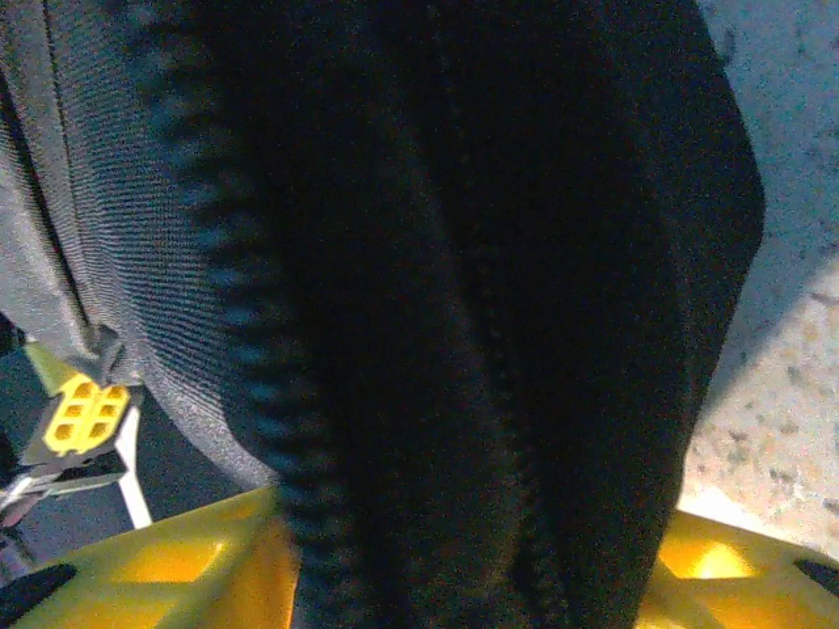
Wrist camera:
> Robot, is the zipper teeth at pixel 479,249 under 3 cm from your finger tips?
No
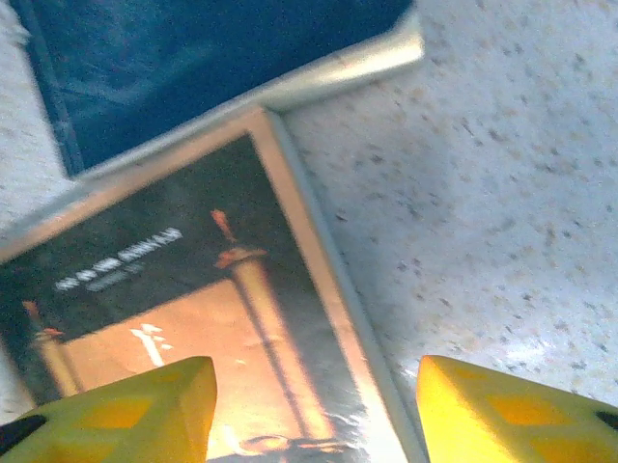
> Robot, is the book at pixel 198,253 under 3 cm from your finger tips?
No
